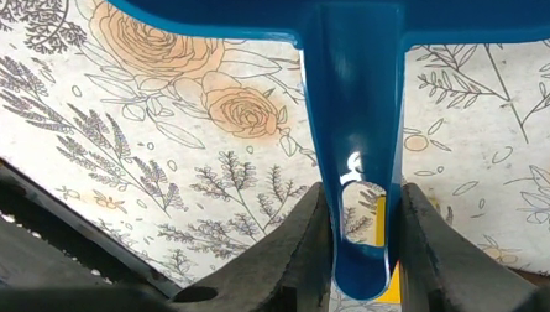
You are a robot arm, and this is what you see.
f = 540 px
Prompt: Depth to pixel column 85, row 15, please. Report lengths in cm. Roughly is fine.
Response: 18 centimeters.

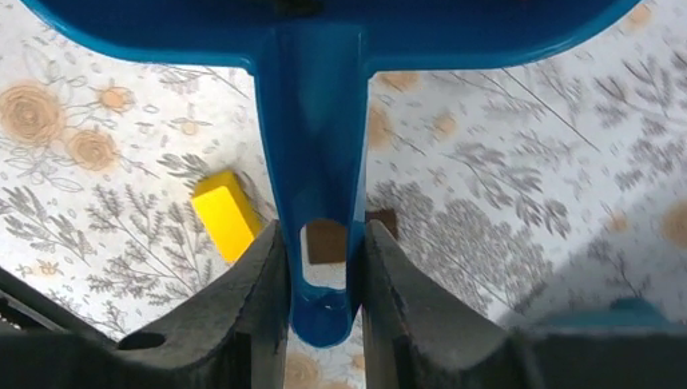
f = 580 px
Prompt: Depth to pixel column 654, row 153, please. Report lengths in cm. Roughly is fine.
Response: 38 centimeters.

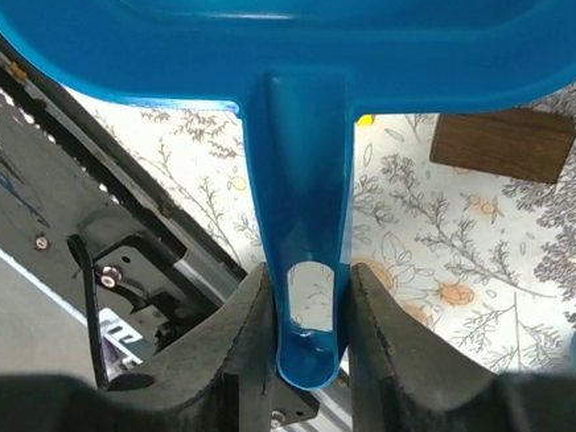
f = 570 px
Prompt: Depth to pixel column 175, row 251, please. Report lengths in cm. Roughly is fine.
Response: 38 centimeters.

